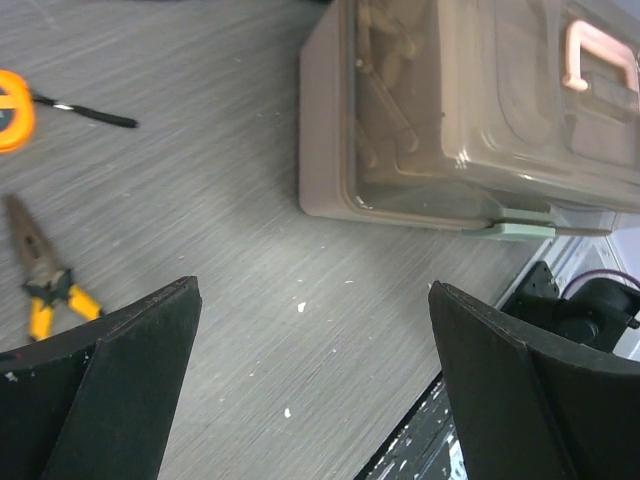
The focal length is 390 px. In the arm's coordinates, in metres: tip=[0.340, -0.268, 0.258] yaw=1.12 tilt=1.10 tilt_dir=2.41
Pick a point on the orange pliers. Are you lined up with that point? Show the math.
Orange pliers: pixel (50, 284)
Going straight down, the gripper lands at: (188, 292)
Offset right in the image ≈ -0.105 m
Offset up in the image ≈ 0.004 m
Image right, in the arm's axes = (cos(yaw), sin(yaw)) = (cos(1.12), sin(1.12)) = (0.436, 0.900)
Image up, in the arm's axes = (-sin(yaw), cos(yaw)) = (-0.900, 0.436)
Move = offset right × image right + offset up × image up = -0.105 × (0.436, 0.900) + 0.004 × (-0.900, 0.436) = (-0.049, -0.093) m
New position = tip + move = (0.340, -0.268) + (-0.049, -0.093) = (0.291, -0.361) m
Length of the move = √((-0.049)² + (-0.093)²) = 0.105 m
Lined up (within 0.02 m)? 0.105 ≥ 0.02, so no
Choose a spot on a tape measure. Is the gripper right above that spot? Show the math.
Tape measure: pixel (16, 104)
Going straight down, the gripper lands at: (188, 292)
Offset right in the image ≈ -0.137 m
Offset up in the image ≈ 0.134 m
Image right, in the arm's axes = (cos(yaw), sin(yaw)) = (cos(1.12), sin(1.12)) = (0.436, 0.900)
Image up, in the arm's axes = (-sin(yaw), cos(yaw)) = (-0.900, 0.436)
Move = offset right × image right + offset up × image up = -0.137 × (0.436, 0.900) + 0.134 × (-0.900, 0.436) = (-0.180, -0.065) m
New position = tip + move = (0.340, -0.268) + (-0.180, -0.065) = (0.160, -0.333) m
Length of the move = √((-0.180)² + (-0.065)²) = 0.191 m
Lined up (within 0.02 m)? 0.191 ≥ 0.02, so no
